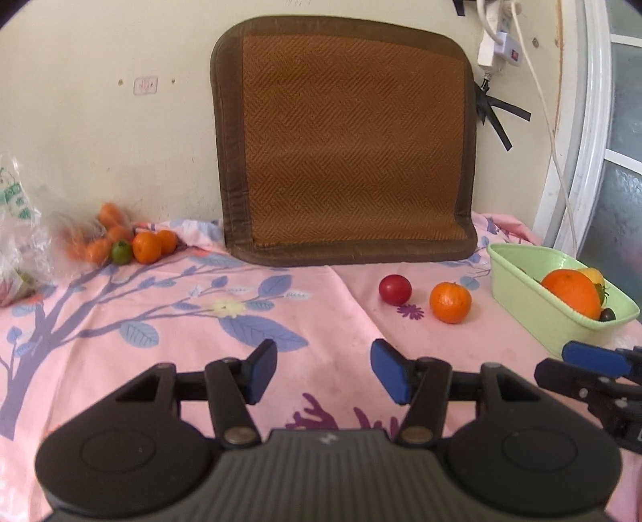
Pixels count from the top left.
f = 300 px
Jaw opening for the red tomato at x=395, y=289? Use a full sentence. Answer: The span of the red tomato at x=395, y=289 from edge to edge is 3.1 cm.
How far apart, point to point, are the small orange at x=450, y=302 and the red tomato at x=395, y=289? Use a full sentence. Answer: The Euclidean distance from the small orange at x=450, y=302 to the red tomato at x=395, y=289 measures 4.9 cm.
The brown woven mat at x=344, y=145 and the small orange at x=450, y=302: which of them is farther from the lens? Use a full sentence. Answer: Between the small orange at x=450, y=302 and the brown woven mat at x=344, y=145, the one that lies farther from the camera is the brown woven mat.
